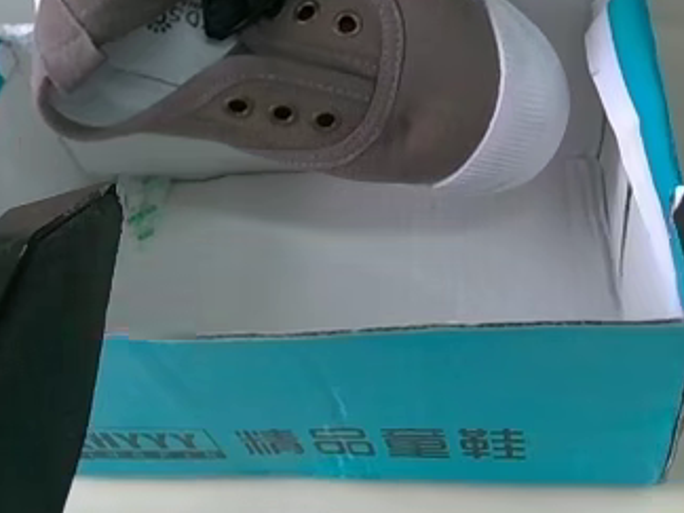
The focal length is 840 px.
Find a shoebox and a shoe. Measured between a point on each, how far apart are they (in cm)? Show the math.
Shoebox: at (362, 359), depth ≈ 18.6 cm
Shoe: at (395, 70), depth ≈ 22.8 cm
Offset in the image plane ≈ 7.0 cm
Depth offset = 22.8 − 18.6 = 4.2 cm
Distance = √(offset in the image plane² + depth offset²) = √(7.0² + 4.2²) = 8.2 cm
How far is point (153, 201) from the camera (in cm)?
32.4
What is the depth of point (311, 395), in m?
0.202
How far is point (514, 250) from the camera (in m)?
0.273
